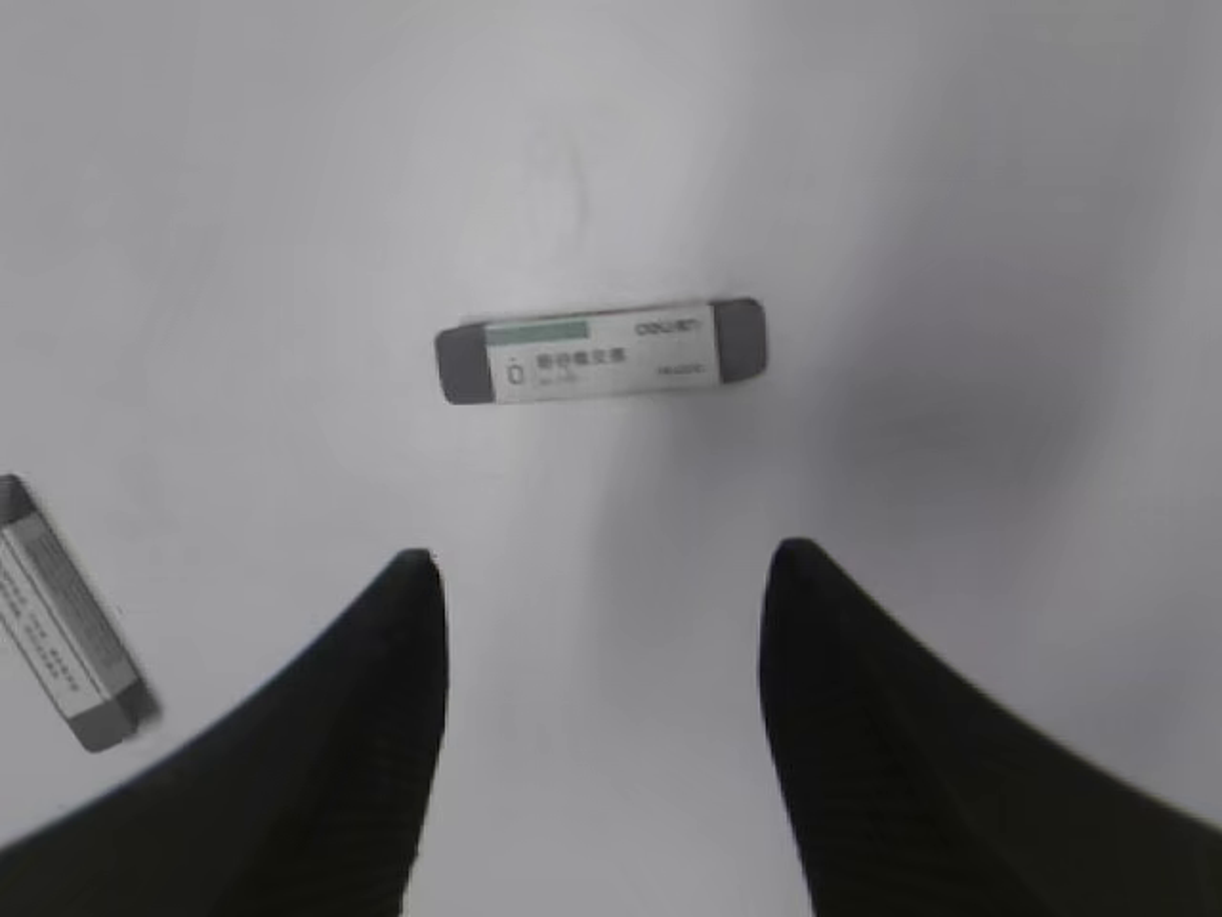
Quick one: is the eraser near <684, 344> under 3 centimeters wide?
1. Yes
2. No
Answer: 1
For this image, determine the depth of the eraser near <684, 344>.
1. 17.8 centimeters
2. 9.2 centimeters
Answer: 1
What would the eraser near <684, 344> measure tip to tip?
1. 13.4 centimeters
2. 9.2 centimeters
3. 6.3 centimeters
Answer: 3
